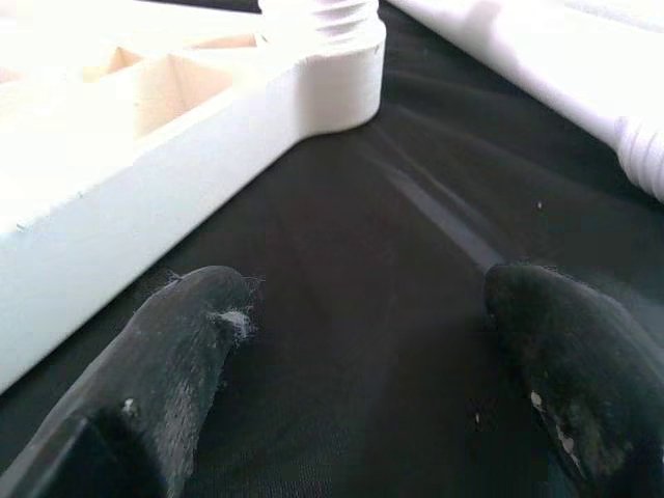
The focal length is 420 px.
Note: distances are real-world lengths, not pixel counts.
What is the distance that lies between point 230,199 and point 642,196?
0.449 ft

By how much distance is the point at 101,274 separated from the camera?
109 mm

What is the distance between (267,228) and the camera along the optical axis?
0.14 metres

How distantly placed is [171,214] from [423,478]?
95mm

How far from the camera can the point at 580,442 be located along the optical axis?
64mm

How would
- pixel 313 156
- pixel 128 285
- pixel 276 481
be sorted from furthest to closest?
pixel 313 156 > pixel 128 285 > pixel 276 481

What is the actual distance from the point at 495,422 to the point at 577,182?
0.10 metres

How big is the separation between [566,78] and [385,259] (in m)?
0.11

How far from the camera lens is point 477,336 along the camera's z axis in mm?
101

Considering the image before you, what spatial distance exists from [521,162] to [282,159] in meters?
0.09

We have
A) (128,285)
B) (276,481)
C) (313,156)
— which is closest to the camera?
(276,481)

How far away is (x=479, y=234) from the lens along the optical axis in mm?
128

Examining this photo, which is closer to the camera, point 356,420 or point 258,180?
point 356,420

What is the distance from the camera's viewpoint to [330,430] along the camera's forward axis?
0.289ft

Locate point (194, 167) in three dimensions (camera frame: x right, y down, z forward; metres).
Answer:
(-0.041, -0.023, 0.124)

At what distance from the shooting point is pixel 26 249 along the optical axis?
90 millimetres

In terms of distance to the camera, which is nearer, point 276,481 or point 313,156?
point 276,481

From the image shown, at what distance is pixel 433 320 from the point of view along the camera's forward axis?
10.6 centimetres

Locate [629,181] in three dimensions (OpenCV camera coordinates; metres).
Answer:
(0.100, -0.021, 0.140)

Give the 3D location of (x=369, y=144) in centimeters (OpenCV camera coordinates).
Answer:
(1.6, -4.1, 17.3)

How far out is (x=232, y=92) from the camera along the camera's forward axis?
0.13 meters
